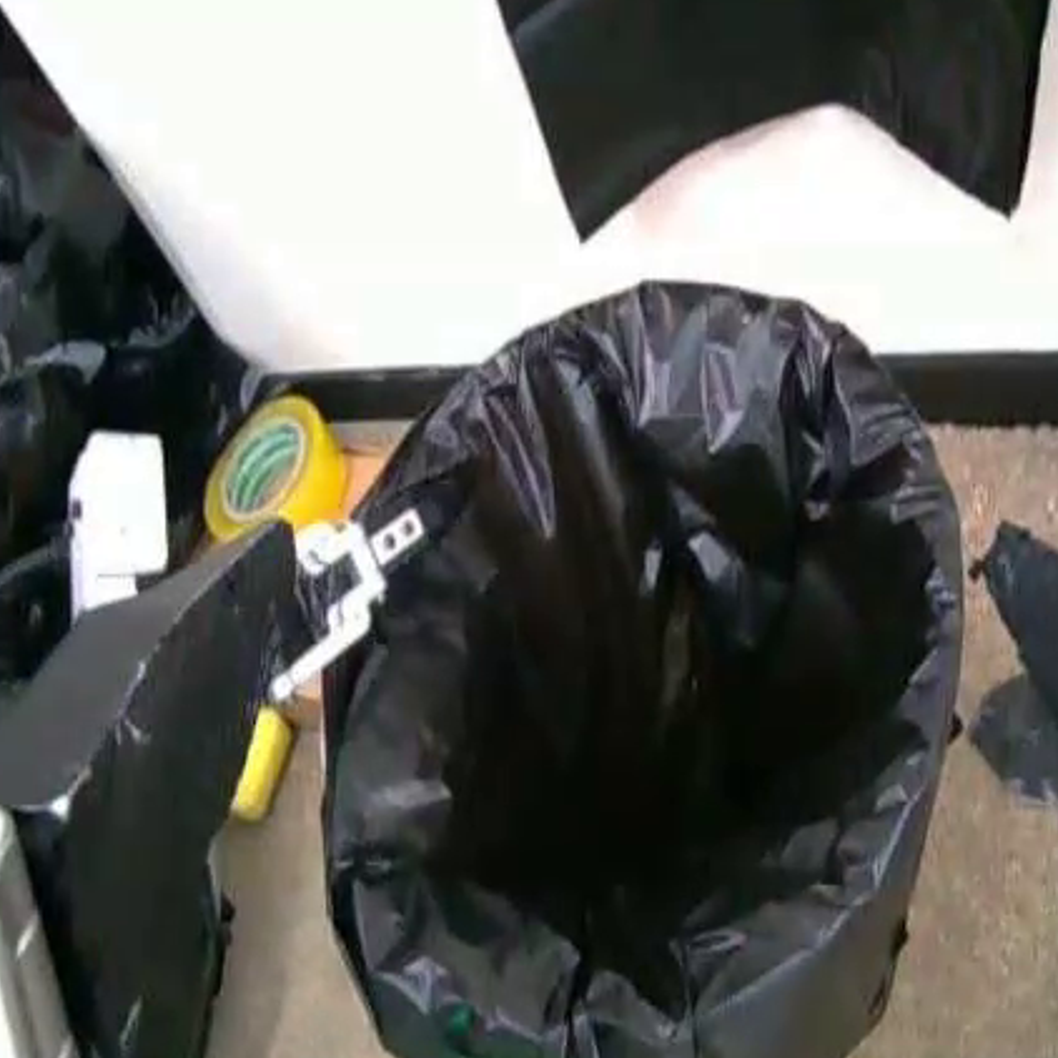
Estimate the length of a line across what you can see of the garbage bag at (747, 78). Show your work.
Real span ≈ 25.5 cm
Endpoints: (525, 78), (1036, 78)
Span in the image = 1036 − 525 = 511 px
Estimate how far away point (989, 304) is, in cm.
54.8
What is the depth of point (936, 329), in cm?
57.5
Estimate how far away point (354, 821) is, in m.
0.302
